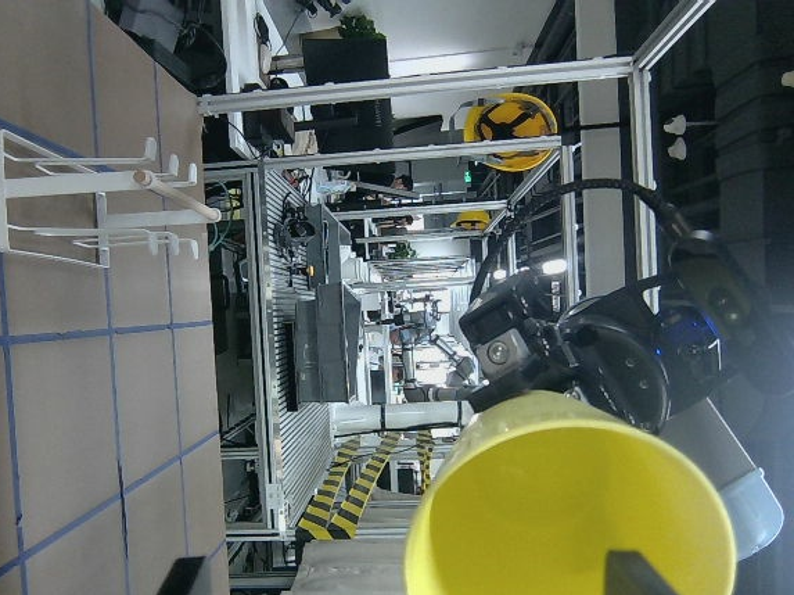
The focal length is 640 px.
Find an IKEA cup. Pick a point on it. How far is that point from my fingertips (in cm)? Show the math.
Where the fingertips would meet: pixel (404, 566), depth ~ 16.0 cm
IKEA cup: pixel (572, 542), depth ~ 21.2 cm
Ahead = object depth - fingertip depth = 21.2 - 16.0 = 5.2 cm
Right of the fingertips ~ 6.0 cm
Down from the fingertips ~ 1.1 cm
Distance = sqrt(ahead**2 + right**2 + down**2) = sqrt(5.2**2 + 6.0**2 + 1.1**2) = 8.0 cm
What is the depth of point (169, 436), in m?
1.14
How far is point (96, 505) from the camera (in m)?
0.87
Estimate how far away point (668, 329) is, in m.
0.33
